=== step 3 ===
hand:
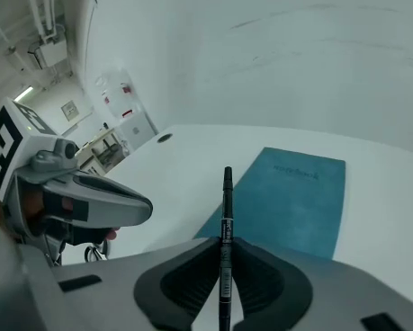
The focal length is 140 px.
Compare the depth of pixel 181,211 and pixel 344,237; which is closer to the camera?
pixel 344,237
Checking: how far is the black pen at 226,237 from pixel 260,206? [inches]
3.0
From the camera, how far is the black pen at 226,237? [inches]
4.4
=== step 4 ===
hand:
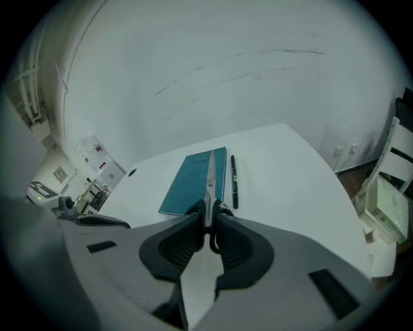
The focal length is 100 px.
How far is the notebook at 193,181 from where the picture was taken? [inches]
9.5
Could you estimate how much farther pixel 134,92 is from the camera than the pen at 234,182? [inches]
10.4
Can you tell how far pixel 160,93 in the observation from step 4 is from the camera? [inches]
18.5
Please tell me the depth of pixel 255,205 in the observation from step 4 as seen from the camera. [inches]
6.1
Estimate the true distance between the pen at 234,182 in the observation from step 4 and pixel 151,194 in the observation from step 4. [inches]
10.3
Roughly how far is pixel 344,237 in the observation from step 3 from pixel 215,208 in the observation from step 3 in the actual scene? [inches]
7.0
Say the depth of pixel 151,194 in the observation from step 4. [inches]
11.3
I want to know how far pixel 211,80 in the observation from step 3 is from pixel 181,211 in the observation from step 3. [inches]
23.6
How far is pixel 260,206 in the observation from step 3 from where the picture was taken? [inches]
6.5
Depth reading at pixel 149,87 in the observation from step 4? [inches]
17.5
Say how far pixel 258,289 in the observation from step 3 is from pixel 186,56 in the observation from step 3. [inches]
31.9
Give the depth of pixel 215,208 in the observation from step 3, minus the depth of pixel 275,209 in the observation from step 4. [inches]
2.8
